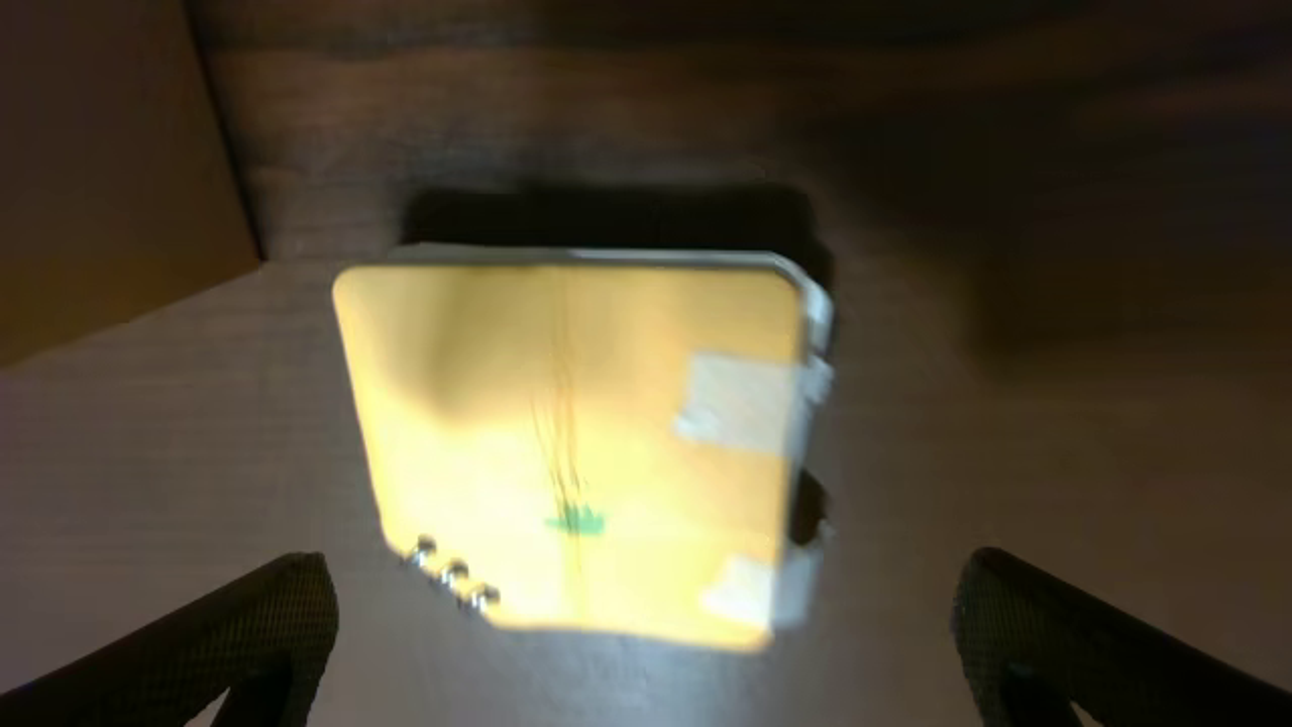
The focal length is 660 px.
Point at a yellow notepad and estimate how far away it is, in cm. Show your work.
Location: (576, 386)
Edges: (366, 448), (790, 458)
Span in the image = √((790 − 366)² + (458 − 448)²) = 424 px
Actual span ≈ 7.9 cm
Distance = focal length × actual span / span in the image = 660 × 7.9 / 424 = 12.3 cm
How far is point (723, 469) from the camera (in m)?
0.116
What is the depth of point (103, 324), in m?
0.106
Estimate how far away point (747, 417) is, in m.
0.112
